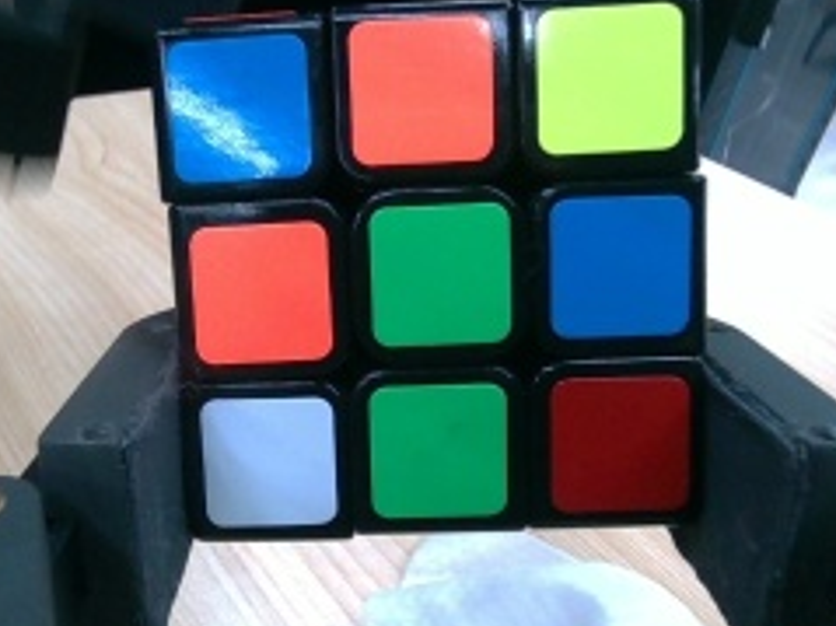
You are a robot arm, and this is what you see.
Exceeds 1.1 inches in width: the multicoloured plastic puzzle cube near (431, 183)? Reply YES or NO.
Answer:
YES
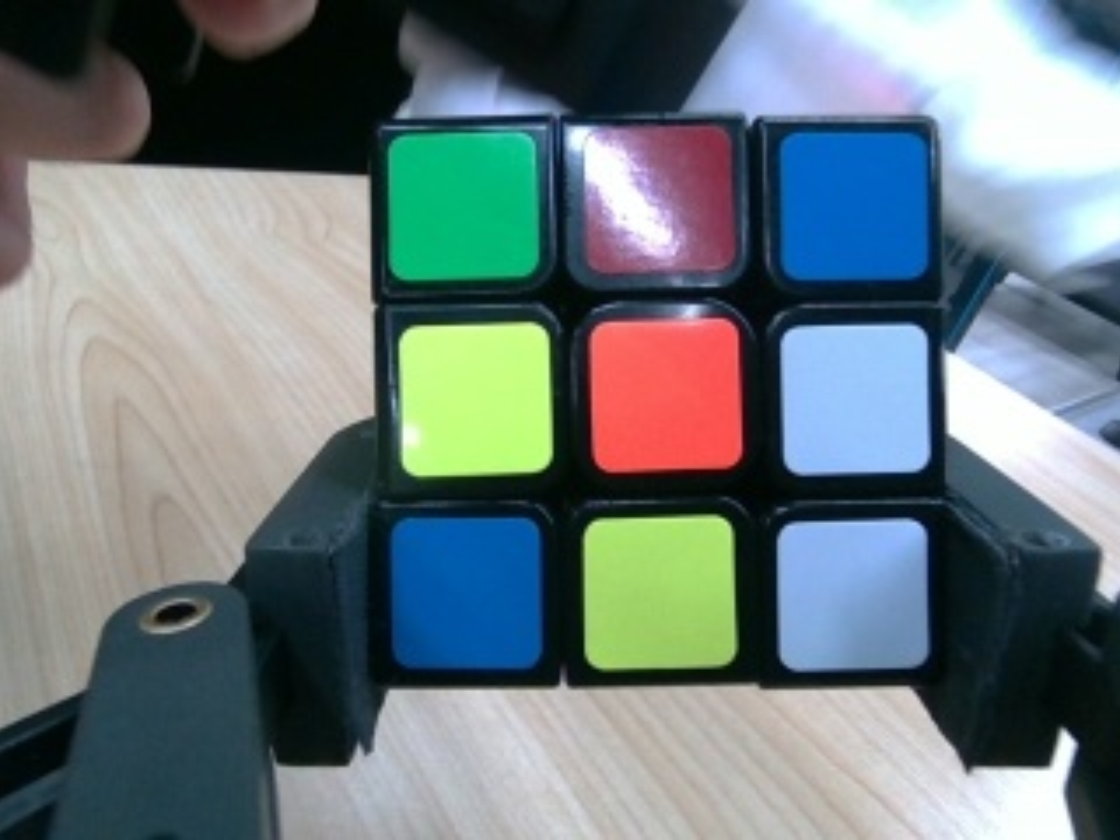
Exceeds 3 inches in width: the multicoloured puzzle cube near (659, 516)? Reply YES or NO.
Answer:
NO
